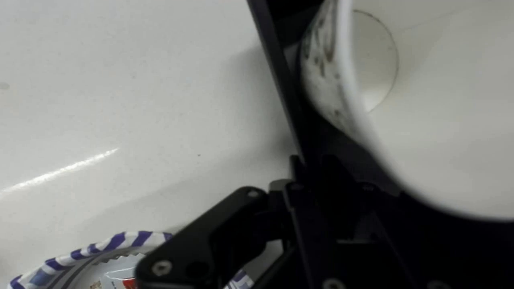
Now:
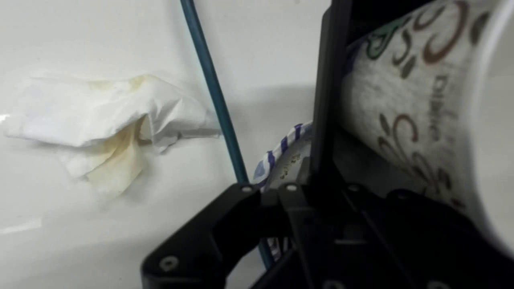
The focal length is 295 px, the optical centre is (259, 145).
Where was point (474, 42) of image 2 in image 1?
moved
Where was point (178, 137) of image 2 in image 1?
out of view
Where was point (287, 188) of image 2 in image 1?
on the gripper
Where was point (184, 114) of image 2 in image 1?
out of view
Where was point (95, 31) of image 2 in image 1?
out of view
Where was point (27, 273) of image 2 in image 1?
out of view
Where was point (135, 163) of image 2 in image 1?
out of view
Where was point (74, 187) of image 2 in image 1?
out of view
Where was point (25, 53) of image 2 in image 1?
out of view
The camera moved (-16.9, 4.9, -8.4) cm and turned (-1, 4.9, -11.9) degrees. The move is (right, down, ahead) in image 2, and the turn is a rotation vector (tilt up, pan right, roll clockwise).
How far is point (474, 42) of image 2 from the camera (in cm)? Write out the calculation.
Match in image 1: it moved, so can't triangulate
Depth ≈ 6.4 cm
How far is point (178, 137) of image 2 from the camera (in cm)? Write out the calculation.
Match in image 1: out of view, so can't triangulate
Depth ≈ 23.7 cm
